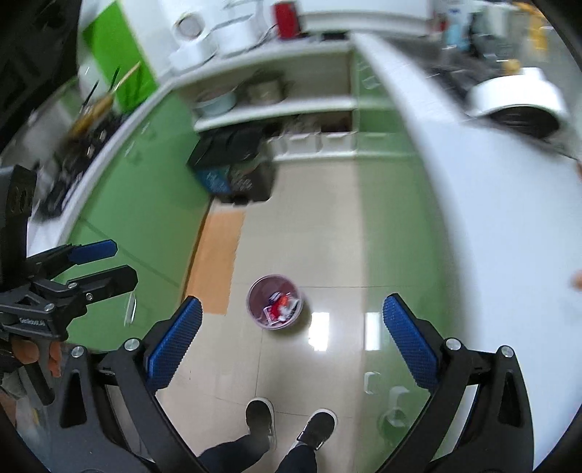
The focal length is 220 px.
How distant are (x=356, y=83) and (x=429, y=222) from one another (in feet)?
2.764

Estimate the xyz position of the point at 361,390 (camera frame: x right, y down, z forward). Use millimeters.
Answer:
(288, 635, 730)

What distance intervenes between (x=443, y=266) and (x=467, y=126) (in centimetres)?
22.0

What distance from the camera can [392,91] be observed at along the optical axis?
294 millimetres

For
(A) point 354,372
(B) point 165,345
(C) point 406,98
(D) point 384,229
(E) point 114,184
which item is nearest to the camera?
(B) point 165,345

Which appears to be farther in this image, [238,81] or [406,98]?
[238,81]

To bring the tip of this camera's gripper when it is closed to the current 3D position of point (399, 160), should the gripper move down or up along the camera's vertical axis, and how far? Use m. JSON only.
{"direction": "up", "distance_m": 0.161}

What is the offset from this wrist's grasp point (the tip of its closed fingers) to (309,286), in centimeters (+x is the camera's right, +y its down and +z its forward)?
(8.5, 19.6, 88.1)

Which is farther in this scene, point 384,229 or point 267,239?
point 267,239

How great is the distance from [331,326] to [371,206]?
525mm

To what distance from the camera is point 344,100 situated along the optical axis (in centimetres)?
101.9

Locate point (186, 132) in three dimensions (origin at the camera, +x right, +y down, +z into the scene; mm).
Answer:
(-586, -574, 1060)

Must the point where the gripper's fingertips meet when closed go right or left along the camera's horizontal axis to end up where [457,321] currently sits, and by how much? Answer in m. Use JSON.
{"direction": "right", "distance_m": 0.136}

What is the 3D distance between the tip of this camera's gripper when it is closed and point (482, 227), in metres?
0.182

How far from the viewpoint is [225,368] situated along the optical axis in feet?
2.894

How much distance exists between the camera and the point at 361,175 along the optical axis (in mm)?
1071

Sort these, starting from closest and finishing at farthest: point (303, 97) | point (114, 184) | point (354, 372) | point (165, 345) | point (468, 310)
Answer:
point (165, 345) → point (468, 310) → point (114, 184) → point (354, 372) → point (303, 97)

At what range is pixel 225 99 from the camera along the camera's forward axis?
1093 millimetres

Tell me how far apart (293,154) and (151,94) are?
0.939 m

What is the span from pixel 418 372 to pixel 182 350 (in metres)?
0.101

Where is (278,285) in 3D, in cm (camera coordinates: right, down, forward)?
(-5.3, 20.8, 92.6)

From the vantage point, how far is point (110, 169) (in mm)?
607

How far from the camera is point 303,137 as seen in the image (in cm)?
120.2

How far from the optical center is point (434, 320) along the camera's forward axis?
0.195m

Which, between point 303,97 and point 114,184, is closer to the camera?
point 114,184

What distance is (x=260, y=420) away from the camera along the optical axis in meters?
0.706

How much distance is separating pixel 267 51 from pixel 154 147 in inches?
26.83
